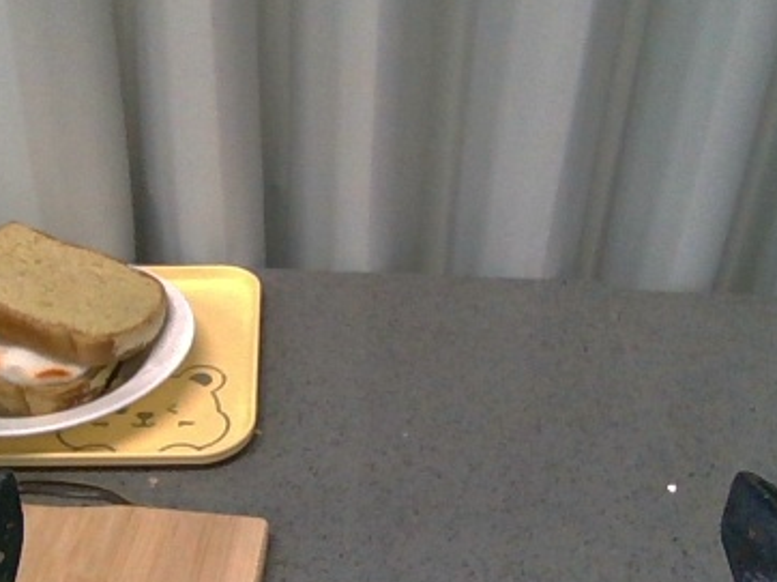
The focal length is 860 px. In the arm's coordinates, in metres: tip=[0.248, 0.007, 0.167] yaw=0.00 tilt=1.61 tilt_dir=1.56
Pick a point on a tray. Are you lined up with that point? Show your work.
Tray: at (194, 419)
Going straight down, the gripper lands: below the picture
Offset right in the picture: about -0.071 m
Offset up in the picture: about 0.366 m
Picture right, in the arm's axes = (cos(yaw), sin(yaw)) = (cos(0.00), sin(0.00)) = (1.000, 0.000)
Picture up, in the arm's axes = (-sin(yaw), cos(yaw)) = (0.000, 1.000)
Move = offset right * picture right + offset up * picture up = -0.071 * (1.000, 0.000) + 0.366 * (0.000, 1.000) = (-0.071, 0.366) m
Goal = tip + move = (0.248, 0.007) + (-0.071, 0.366) = (0.177, 0.373) m
Distance to move = sqrt((-0.071)^2 + 0.366^2) = 0.373 m
Lined up (within 0.02 m)? 0.373 >= 0.02, so no
